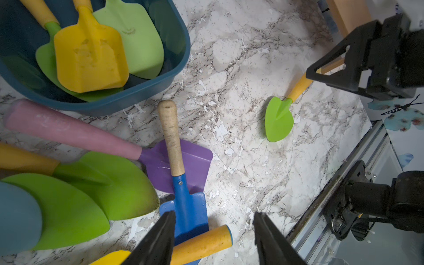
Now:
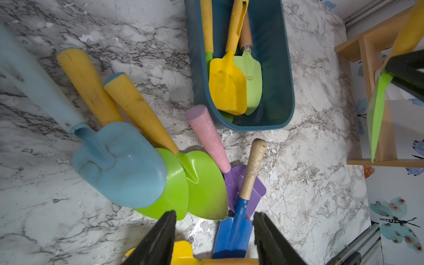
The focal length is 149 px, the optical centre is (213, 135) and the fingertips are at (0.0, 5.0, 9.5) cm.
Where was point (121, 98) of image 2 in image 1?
out of view
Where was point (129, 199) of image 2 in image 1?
out of view
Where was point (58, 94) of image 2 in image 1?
out of view
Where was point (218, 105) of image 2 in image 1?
[90, 86]
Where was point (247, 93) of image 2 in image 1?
[127, 52]
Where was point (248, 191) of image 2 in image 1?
[177, 165]
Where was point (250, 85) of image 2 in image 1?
[138, 39]
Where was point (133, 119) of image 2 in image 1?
out of view
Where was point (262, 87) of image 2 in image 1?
[159, 33]
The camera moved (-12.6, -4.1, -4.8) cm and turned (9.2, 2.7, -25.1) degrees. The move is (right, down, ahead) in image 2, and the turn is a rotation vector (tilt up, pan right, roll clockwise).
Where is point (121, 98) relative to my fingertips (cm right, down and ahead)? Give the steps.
In image 1: out of view, so can't triangulate
Estimated depth: about 15.0 cm
Right of the camera: about -9.3 cm
Down from the camera: about -3.5 cm
Offset = (right, down, depth) - fingertips = (-9.3, -3.5, 15.0) - (0.0, 5.0, 9.5) = (-9.3, -8.5, 5.5) cm
Between the fingers? no
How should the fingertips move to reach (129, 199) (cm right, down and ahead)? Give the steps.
In image 1: out of view, so can't triangulate
Estimated depth: about 15.4 cm
Right of the camera: about -8.7 cm
Down from the camera: about 6.2 cm
Offset = (right, down, depth) - fingertips = (-8.7, 6.2, 15.4) - (0.0, 5.0, 9.5) = (-8.7, 1.2, 5.9) cm
Between the fingers? no
